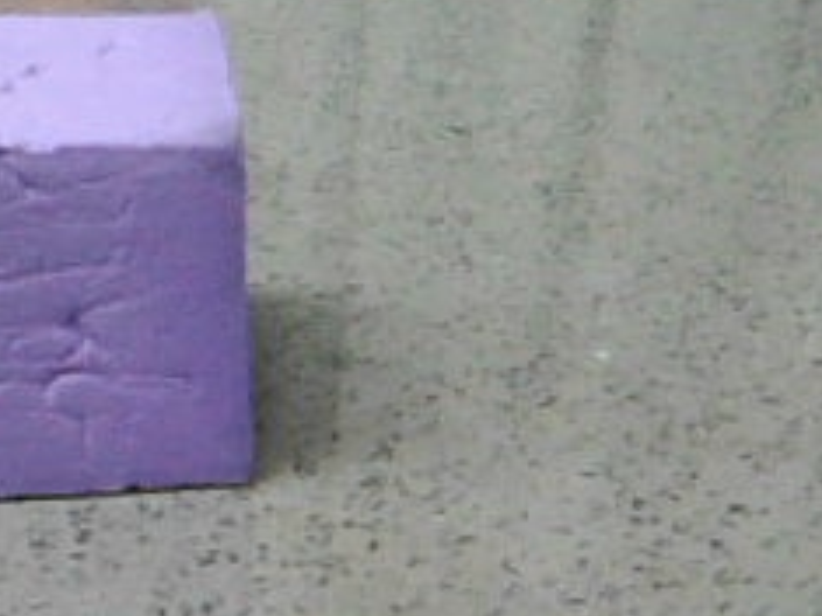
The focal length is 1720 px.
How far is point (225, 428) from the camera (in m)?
0.268
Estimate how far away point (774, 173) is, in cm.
38.3
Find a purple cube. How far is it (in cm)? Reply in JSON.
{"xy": [36, 173], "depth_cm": 24.4}
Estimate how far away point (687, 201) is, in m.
0.370
